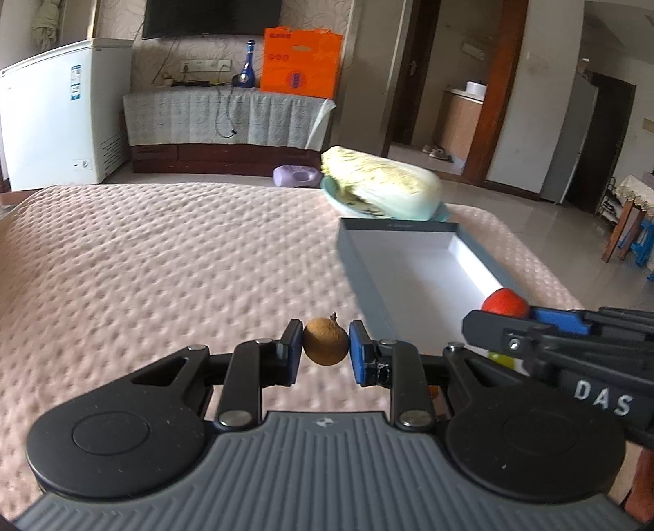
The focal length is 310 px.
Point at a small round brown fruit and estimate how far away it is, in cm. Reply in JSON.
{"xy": [326, 342], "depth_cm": 14.0}
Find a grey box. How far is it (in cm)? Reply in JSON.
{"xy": [413, 245], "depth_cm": 39.1}
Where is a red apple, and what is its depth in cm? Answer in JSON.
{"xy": [505, 303], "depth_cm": 14.0}
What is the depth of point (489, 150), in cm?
225.6
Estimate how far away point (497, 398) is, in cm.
5.9
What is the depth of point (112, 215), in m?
0.360
